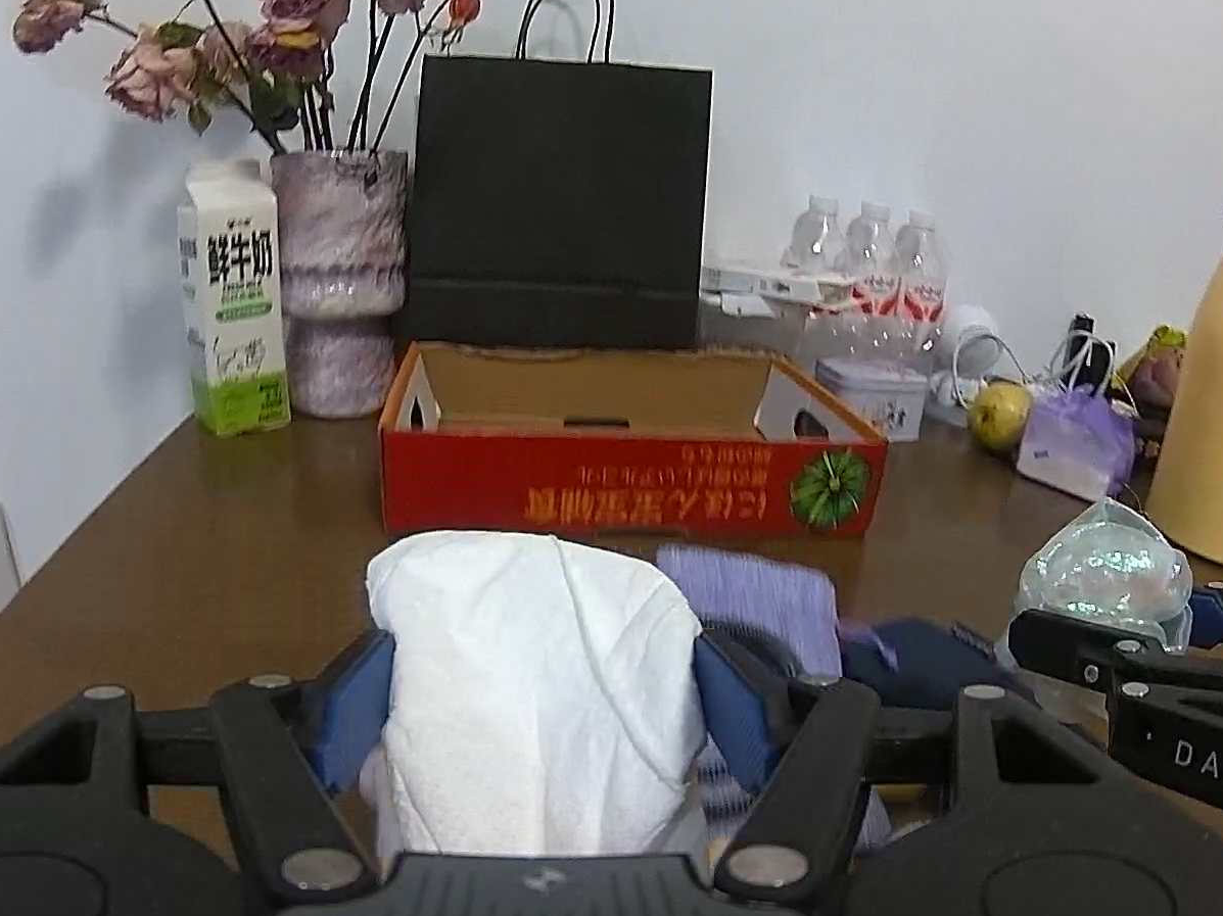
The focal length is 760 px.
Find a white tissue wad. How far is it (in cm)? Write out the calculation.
Location: (548, 725)
Opposite edges: (391, 693), (697, 696)
Span in the image = √((697 − 391)² + (696 − 693)²) = 306 px
Physical span ≈ 5.7 cm
Depth = focal length × physical span ÷ span in the image = 760 × 5.7 ÷ 306 = 14.2 cm
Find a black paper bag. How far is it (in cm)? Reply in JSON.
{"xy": [559, 177], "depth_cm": 62.2}
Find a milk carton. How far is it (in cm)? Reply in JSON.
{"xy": [230, 223], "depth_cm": 56.7}
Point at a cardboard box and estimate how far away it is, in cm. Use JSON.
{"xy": [490, 439], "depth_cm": 44.6}
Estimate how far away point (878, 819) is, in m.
0.250
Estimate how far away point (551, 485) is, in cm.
46.1
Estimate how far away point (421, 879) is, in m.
0.058
